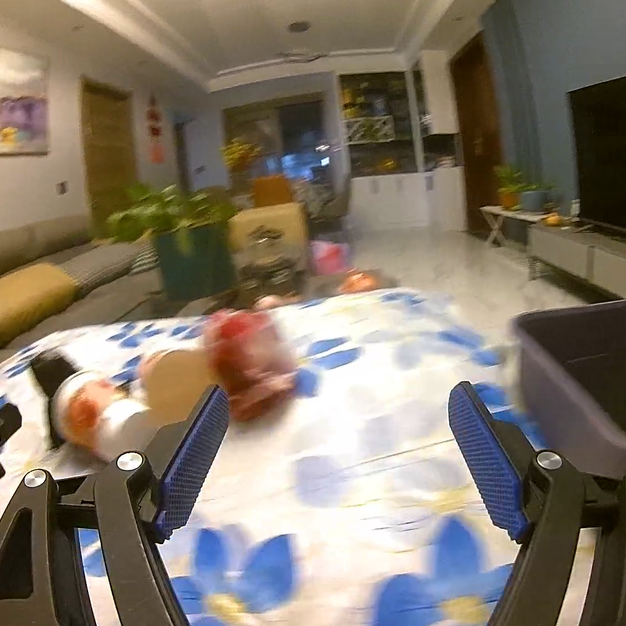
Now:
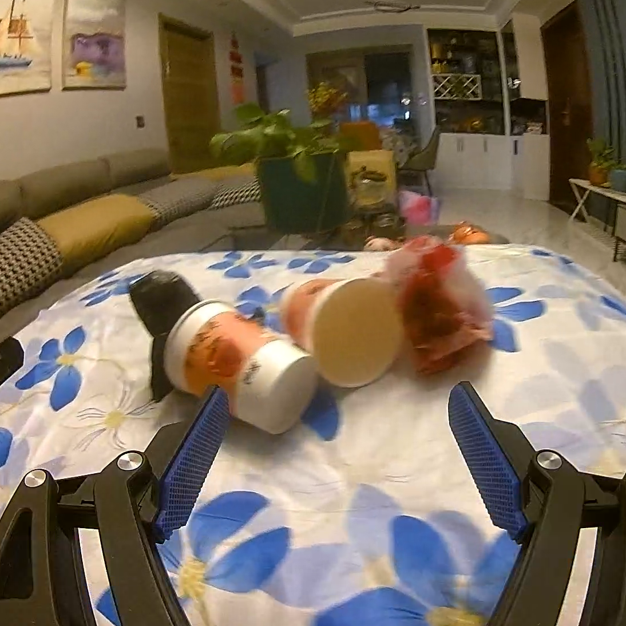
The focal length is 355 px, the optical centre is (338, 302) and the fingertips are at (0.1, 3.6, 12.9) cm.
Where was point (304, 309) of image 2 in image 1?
[144, 374]
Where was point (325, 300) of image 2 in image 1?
[153, 368]
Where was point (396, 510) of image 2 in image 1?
[202, 524]
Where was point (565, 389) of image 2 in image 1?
[350, 427]
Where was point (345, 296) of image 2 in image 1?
[168, 363]
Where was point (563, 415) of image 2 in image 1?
[338, 450]
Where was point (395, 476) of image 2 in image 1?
[208, 499]
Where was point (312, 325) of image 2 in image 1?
[149, 386]
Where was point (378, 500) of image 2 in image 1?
[193, 517]
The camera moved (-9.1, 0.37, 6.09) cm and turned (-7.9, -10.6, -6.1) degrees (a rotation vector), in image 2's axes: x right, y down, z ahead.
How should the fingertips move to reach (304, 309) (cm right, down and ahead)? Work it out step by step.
Match in image 1: (144, 374)
Lens distortion: too large to triangulate
Depth by eye: about 22.6 cm
Right of the camera = (x - centre x) * depth / focal length = (304 - 338) * 22.6 / 355 = -2.2 cm
Down from the camera = (y - centre y) * depth / focal length = (309 - 302) * 22.6 / 355 = 0.4 cm
Offset = (right, down, depth) - fingertips = (-2.2, 0.4, 22.6) - (0.1, 3.6, 12.9) = (-2.3, -3.2, 9.7) cm
If I closed now, would that point be between the fingertips? no
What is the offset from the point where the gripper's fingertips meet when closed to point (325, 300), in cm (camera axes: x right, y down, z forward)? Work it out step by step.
Match in image 1: (153, 368)
Lens distortion: too large to triangulate
Depth by eye: about 20.9 cm
Right of the camera = (x - centre x) * depth / focal length = (325 - 338) * 20.9 / 355 = -0.8 cm
Down from the camera = (y - centre y) * depth / focal length = (300 - 302) * 20.9 / 355 = -0.1 cm
Offset = (right, down, depth) - fingertips = (-0.8, -0.1, 20.9) - (0.1, 3.6, 12.9) = (-0.9, -3.7, 8.0) cm
If I closed now, would that point be between the fingertips? no
